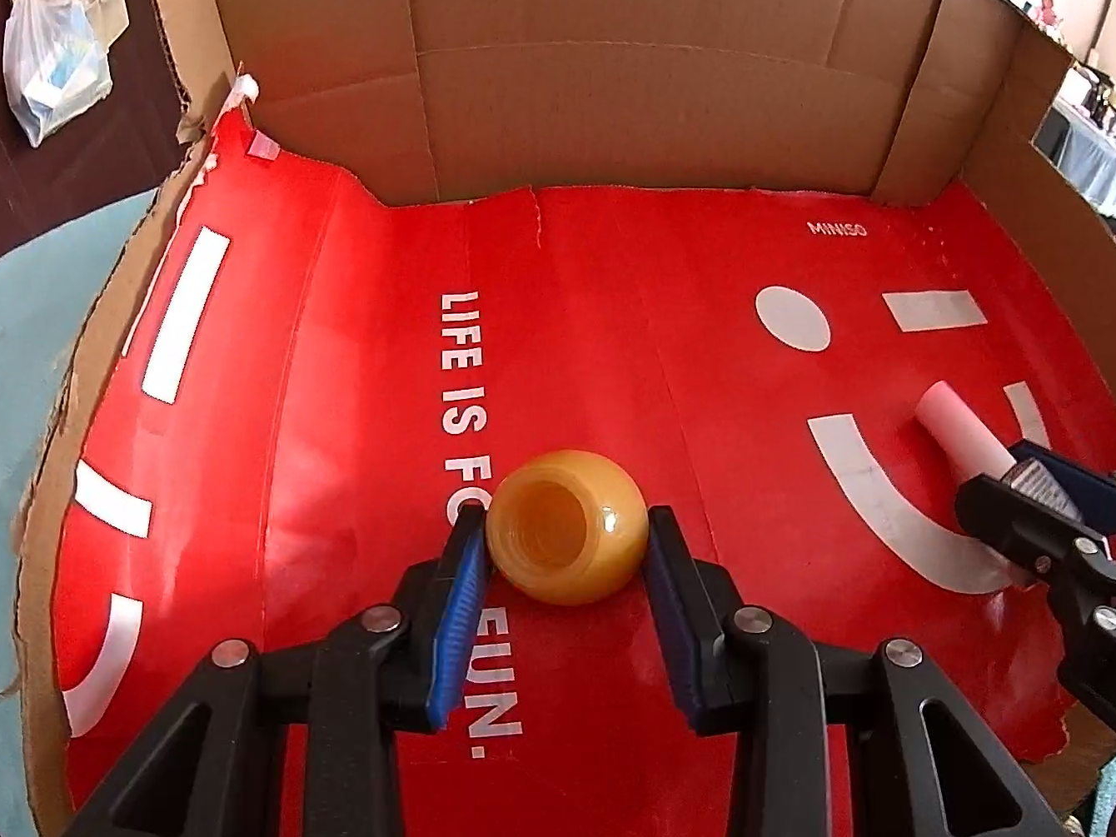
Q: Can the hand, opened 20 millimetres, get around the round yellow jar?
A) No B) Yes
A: A
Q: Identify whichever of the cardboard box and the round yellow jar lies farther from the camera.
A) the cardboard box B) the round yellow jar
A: A
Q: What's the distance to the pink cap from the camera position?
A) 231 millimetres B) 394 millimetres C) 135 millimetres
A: C
